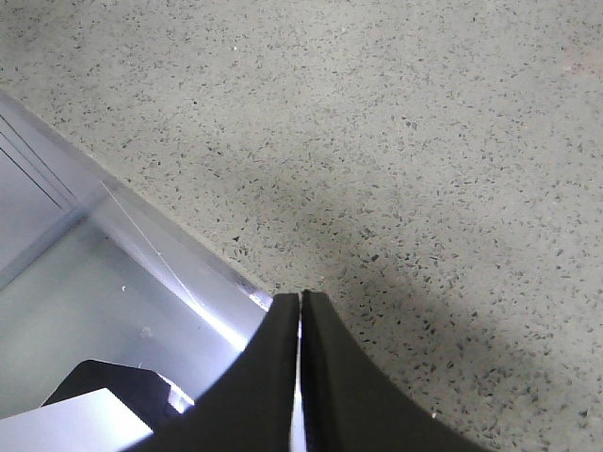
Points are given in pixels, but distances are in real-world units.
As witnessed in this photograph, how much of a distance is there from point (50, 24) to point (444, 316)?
295 mm

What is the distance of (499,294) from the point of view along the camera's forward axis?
0.666 feet

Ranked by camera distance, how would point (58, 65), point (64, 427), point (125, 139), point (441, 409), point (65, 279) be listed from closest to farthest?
point (441, 409)
point (125, 139)
point (58, 65)
point (64, 427)
point (65, 279)

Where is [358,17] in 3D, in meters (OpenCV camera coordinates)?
(0.038, -0.124, 0.293)

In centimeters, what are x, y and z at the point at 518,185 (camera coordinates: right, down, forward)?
(10.8, -1.5, 22.9)

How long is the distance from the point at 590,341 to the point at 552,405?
32mm

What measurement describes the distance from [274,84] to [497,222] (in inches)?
5.61

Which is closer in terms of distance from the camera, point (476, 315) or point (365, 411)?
point (365, 411)

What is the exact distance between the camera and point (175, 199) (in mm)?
233

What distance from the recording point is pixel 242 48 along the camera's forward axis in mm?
284

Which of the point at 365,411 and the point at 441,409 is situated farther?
the point at 441,409

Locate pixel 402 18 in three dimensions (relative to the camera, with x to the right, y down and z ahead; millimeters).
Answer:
(65, -122, 291)

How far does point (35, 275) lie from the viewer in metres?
1.095

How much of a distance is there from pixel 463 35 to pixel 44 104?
248 millimetres

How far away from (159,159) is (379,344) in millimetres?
145

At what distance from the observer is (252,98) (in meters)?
0.265

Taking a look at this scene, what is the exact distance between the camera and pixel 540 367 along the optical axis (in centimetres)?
18.8

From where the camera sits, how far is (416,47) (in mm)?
278

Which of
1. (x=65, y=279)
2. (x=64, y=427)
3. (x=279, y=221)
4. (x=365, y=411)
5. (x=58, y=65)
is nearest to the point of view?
(x=365, y=411)

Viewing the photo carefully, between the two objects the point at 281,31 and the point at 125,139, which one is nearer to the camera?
the point at 125,139

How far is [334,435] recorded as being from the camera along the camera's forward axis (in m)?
0.061

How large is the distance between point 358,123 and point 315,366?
0.188 meters

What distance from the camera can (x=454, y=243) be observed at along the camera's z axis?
21.5cm
